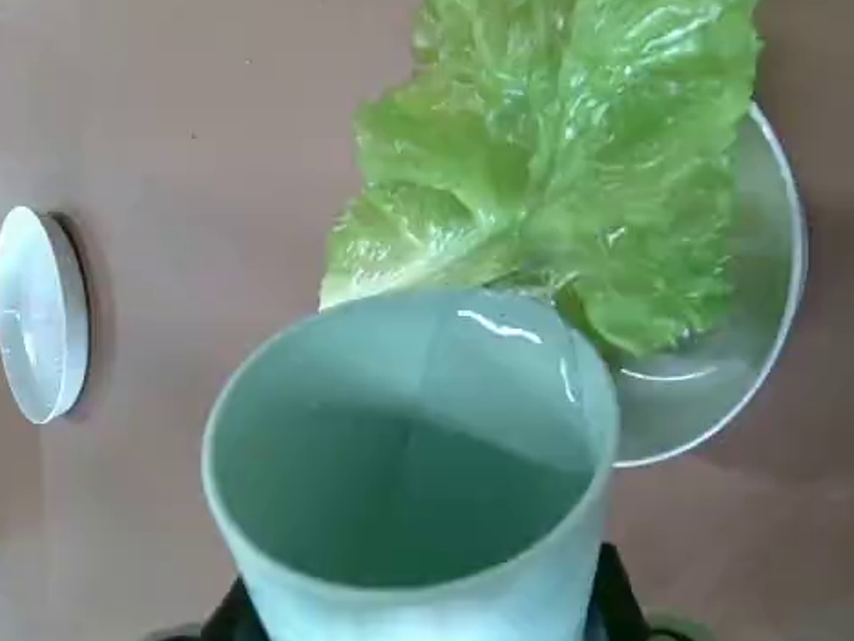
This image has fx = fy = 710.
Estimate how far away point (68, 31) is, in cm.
53.5
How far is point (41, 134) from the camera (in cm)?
58.9
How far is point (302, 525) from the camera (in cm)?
13.4
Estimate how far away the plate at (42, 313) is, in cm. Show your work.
Physical size ≈ 17.0 cm
Edges: (31, 211), (52, 418)
Apparent size = √((52 − 31)² + (418 − 211)²) = 208 px
Distance = focal length × physical size ÷ apparent size = 710 × 17.0 ÷ 208 = 58.0 cm
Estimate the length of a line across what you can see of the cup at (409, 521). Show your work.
Physical size ≈ 5.5 cm
Edges: (218, 521), (603, 521)
Apparent size = 603 − 218 = 385 px
